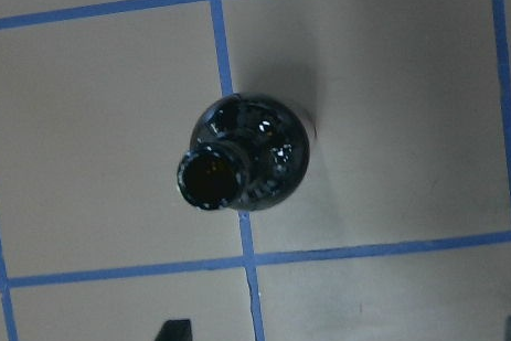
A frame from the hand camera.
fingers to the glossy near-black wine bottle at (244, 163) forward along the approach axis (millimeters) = 65
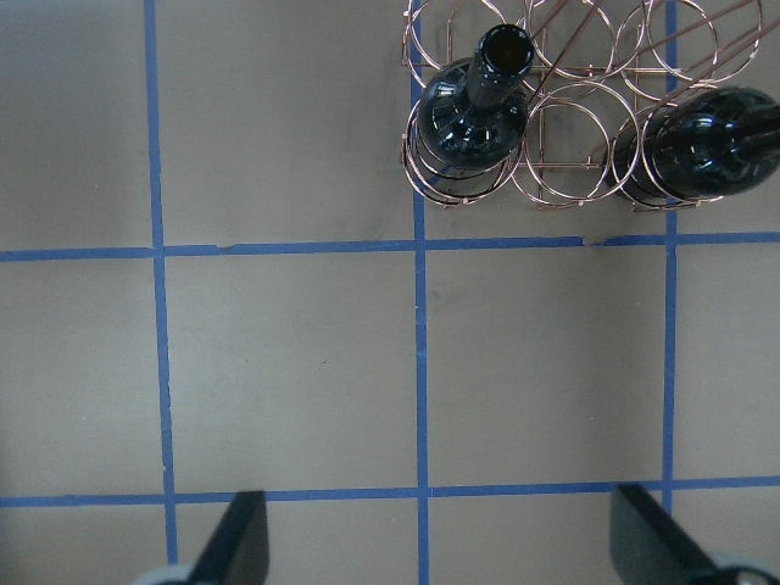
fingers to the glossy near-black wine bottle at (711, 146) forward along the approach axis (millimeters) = 211
